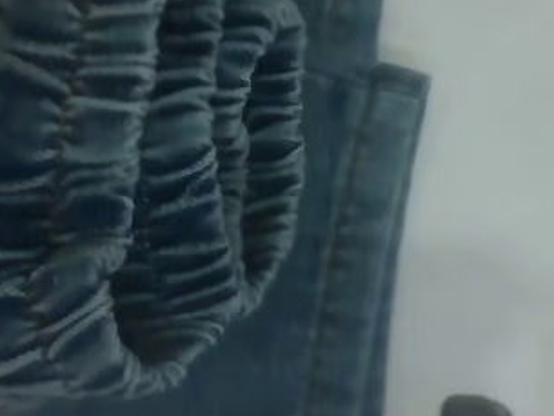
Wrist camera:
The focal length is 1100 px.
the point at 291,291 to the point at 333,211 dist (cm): 3.4
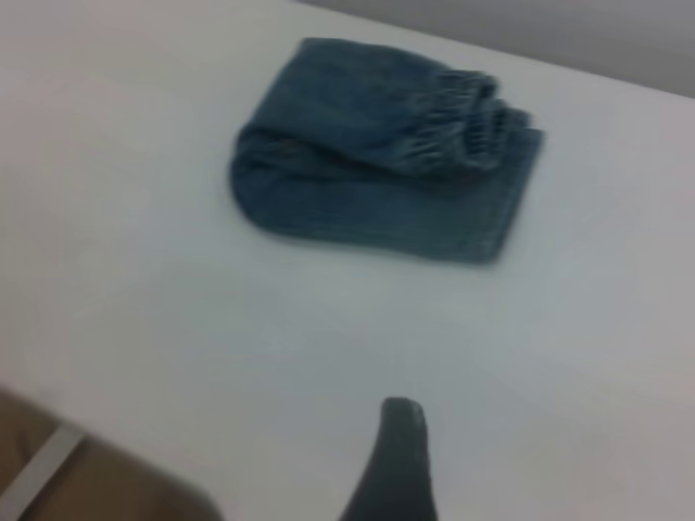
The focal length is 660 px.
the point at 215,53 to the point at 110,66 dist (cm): 11.8
